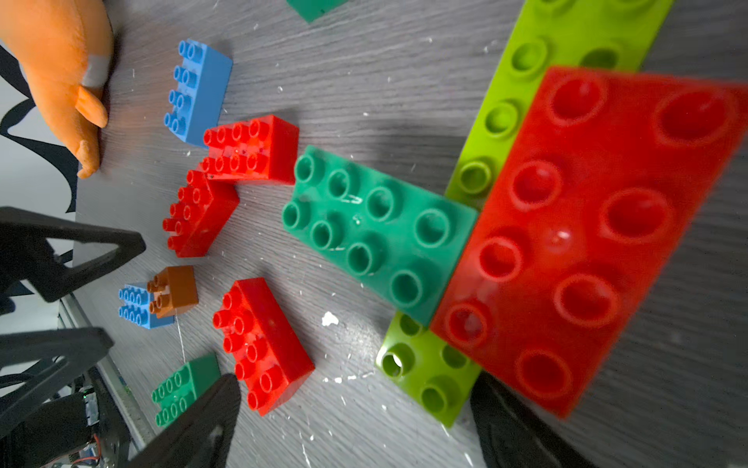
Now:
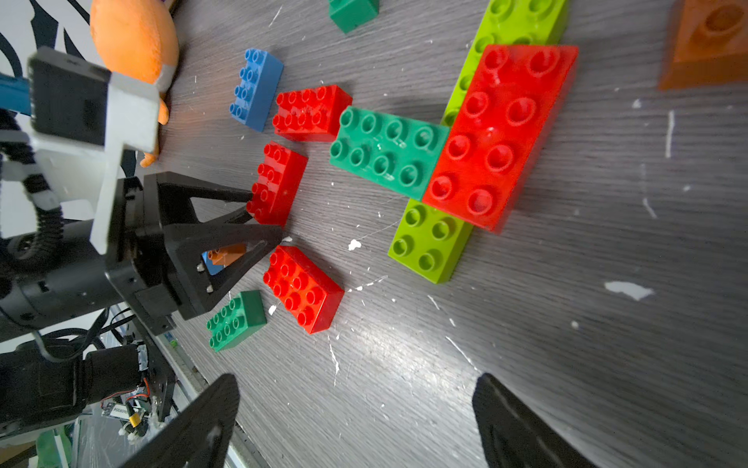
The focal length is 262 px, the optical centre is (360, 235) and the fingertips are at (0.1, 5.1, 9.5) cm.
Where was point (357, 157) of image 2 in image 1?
[324, 233]
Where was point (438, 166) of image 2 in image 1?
[460, 280]
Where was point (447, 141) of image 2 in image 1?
[475, 238]
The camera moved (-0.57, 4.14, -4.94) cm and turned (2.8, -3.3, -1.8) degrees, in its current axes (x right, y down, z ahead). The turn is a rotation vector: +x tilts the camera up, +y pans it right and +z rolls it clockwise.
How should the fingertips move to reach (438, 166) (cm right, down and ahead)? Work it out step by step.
Same point in image 1: (460, 280)
Lens distortion: small
Corrected for the turn = (460, 280) rotated by (-2.8, 3.3, 1.8) degrees = (477, 298)
Disparity in y = 298 - 166 = 132 px
Pixels from centre = 298 - 235 = 63 px
Depth = (focal length * move down - pixels from centre * move ahead) / disparity = (262 * 4.14 - 63 * (-4.94)) / 132 = (1084.68 - (-311.22)) / 132 = 1395.9 / 132 = 10.6 cm
Right of the camera ≈ 3.1 cm
Down from the camera ≈ -2.6 cm
From the fingertips = (right, down, depth) - fingertips = (3.1, -2.6, 10.6) - (0.1, 5.1, 9.5) = (3.0, -7.7, 1.1) cm
Between the fingers? no
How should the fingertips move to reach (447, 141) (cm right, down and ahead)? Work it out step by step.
Same point in image 1: (475, 238)
Lens distortion: small
Corrected for the turn = (475, 238) rotated by (-2.8, 3.3, 1.8) degrees = (493, 255)
Disparity in y = 255 - 141 = 114 px
Pixels from centre = 255 - 235 = 20 px
Depth = (focal length * move down - pixels from centre * move ahead) / disparity = (262 * 4.14 - 20 * (-4.94)) / 114 = (1084.68 - (-98.8)) / 114 = 1183.48 / 114 = 10.4 cm
Right of the camera ≈ 3.5 cm
Down from the camera ≈ -3.5 cm
From the fingertips = (right, down, depth) - fingertips = (3.5, -3.5, 10.4) - (0.1, 5.1, 9.5) = (3.4, -8.6, 0.9) cm
Between the fingers? no
